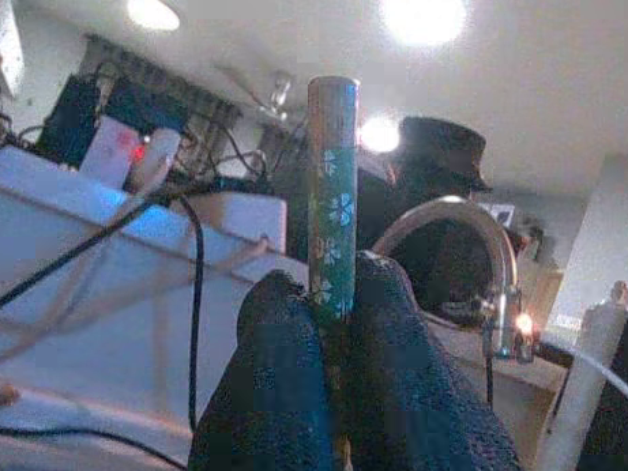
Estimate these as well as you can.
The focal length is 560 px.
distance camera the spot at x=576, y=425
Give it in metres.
I'd estimate 0.611 metres.
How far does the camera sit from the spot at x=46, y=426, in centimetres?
Around 44.6 centimetres.
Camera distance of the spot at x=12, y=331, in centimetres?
Estimated at 43.4 centimetres.
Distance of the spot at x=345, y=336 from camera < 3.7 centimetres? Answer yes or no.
no
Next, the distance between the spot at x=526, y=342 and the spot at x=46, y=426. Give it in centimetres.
That's roughly 39.1 centimetres.
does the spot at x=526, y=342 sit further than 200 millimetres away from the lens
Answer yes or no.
yes
